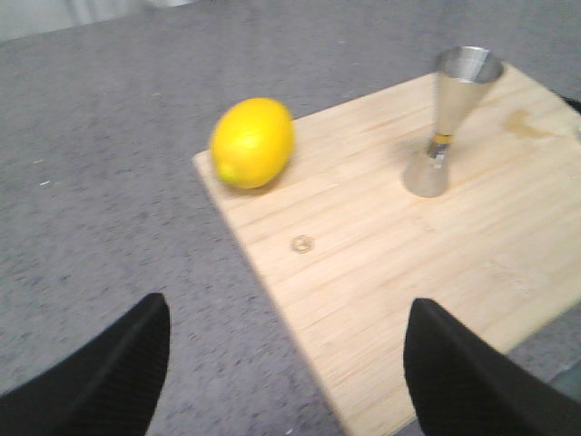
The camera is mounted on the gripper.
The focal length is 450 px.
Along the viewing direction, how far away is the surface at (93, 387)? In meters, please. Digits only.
0.073
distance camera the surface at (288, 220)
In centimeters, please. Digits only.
36.4
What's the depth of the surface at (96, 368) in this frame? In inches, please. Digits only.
3.1
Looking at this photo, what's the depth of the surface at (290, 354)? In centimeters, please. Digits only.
30.8
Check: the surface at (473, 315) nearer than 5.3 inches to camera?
no
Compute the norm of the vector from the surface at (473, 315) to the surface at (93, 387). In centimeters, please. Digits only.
29.0
